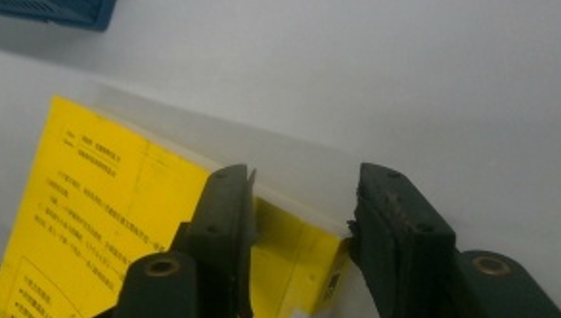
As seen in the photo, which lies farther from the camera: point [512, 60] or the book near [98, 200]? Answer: the book near [98, 200]
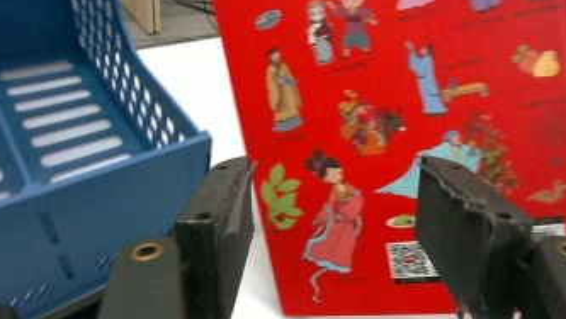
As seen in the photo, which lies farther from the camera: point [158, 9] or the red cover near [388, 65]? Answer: point [158, 9]
